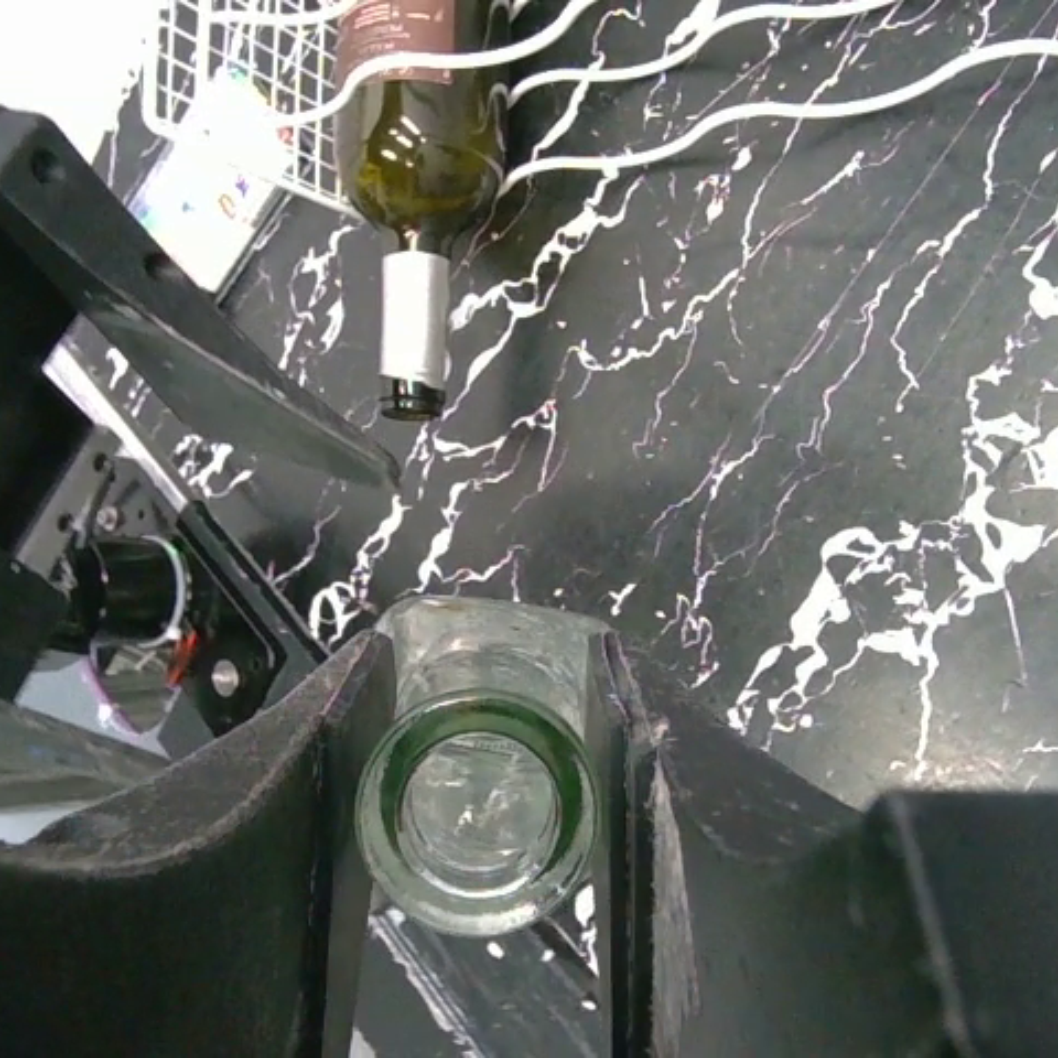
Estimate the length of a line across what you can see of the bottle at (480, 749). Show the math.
Actual span: about 4.9 cm
Edges: (472, 935), (487, 601)
Span in pixels = sqrt((487 - 472)^2 + (935 - 601)^2) = 334 px
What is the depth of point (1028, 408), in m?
0.321
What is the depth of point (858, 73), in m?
0.358
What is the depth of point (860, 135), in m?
0.358
